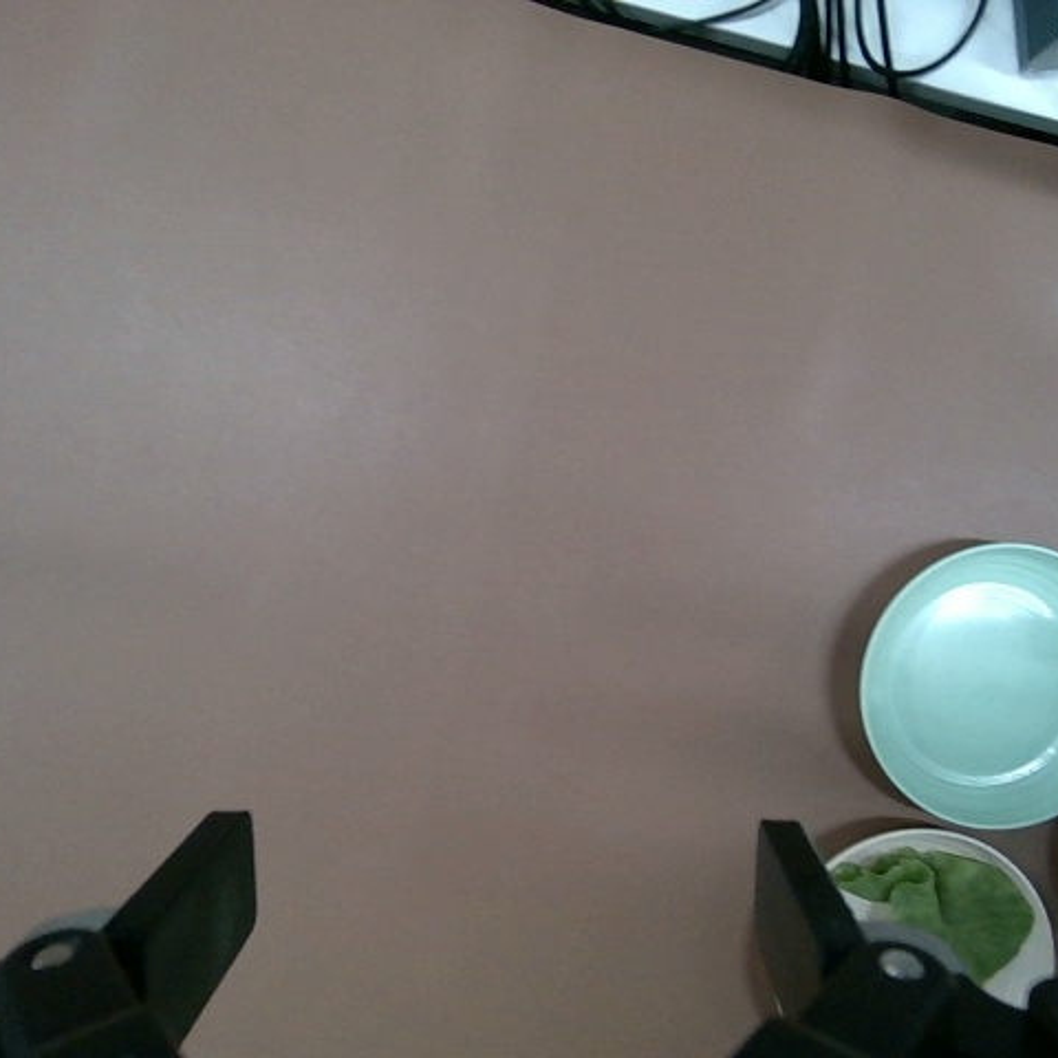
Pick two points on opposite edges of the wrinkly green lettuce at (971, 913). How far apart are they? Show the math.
Real span ≈ 11.8 cm
Endpoints: (887, 856), (1020, 947)
Span in pixels = √((1020 - 887)² + (947 - 856)²) = 161 px
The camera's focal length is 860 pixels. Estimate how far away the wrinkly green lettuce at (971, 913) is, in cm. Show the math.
Distance from the camera = focal length × real span / span in pixels = 860 × 11.8 / 161 = 63.0 cm
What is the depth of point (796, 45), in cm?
57.0
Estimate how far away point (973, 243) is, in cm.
58.7
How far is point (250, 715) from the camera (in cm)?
58.1
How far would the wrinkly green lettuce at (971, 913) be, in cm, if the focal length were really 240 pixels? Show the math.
Distance from the camera = focal length × real span / span in pixels = 240 × 11.8 / 161 = 17.6 cm
